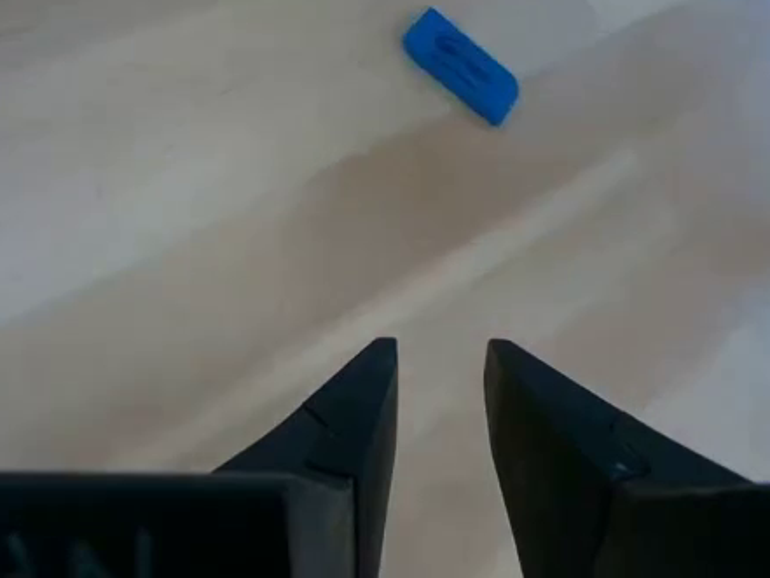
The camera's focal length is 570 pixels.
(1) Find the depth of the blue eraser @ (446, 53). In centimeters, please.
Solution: 21.4 cm
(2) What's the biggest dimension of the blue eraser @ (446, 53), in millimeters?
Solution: 49 mm
